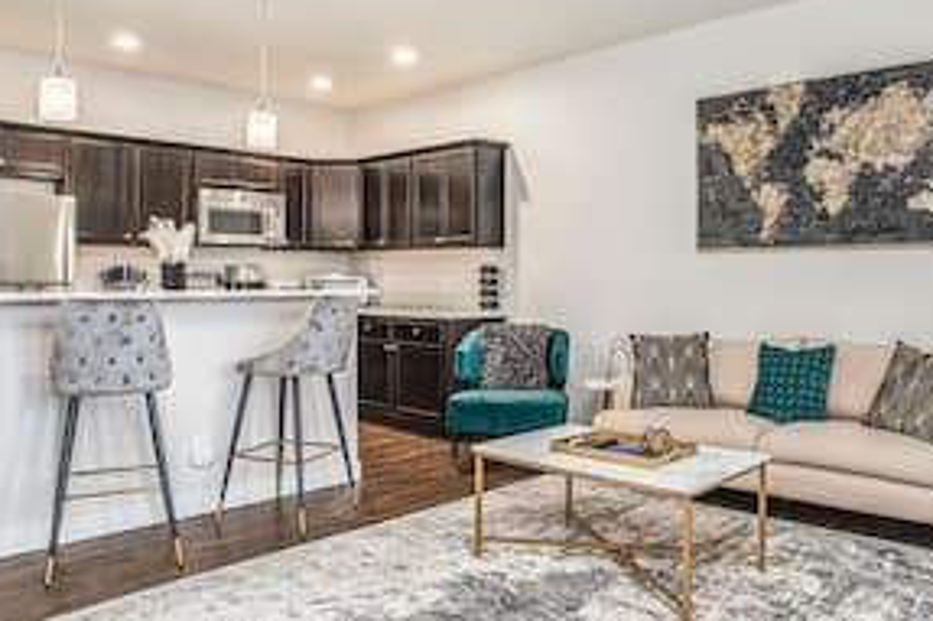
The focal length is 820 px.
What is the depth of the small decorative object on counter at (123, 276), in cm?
607.2
